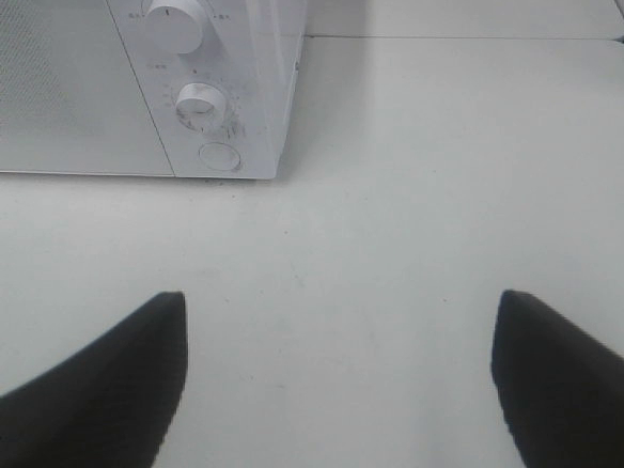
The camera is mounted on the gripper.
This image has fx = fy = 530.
If the goal is to get the round button @ (176,21) nearer the photo's vertical midline, should I tap its left or right side?
(A) right
(B) left
Answer: (B) left
Suppose a check flags an error unless the round button @ (176,21) sits right of the gripper from the camera's view. Would the check pass?
(A) no
(B) yes
Answer: (A) no
